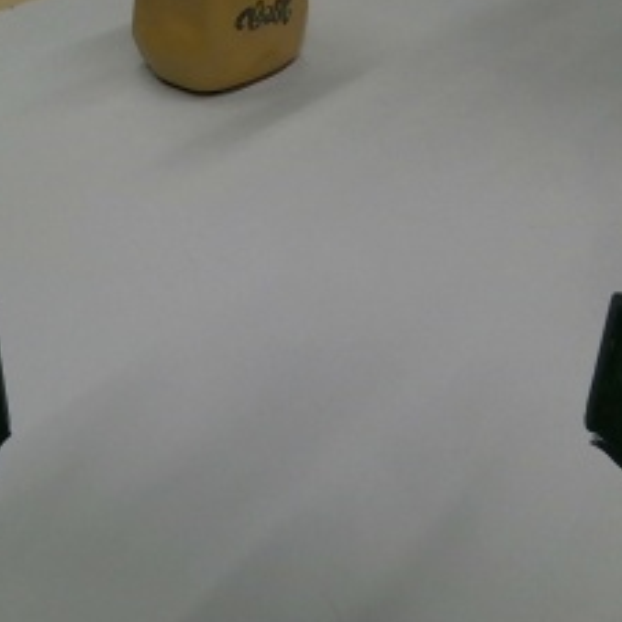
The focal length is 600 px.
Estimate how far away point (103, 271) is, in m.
0.203
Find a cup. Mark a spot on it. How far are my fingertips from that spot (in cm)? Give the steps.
Where the fingertips would meet: pixel (309, 324), depth ≈ 11.2 cm
Cup: pixel (221, 34), depth ≈ 25.7 cm
Forward = object depth − fingertip depth = 25.7 − 11.2 = 14.5 cm
Right of the fingertips ≈ -2.5 cm
Down from the fingertips ≈ -12.3 cm
Straight-line distance = √(forward² + right² + down²) = √(14.5² + (-2.5)² + (-12.3)²) = 19.2 cm
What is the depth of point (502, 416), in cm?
16.5
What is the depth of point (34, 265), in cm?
20.5
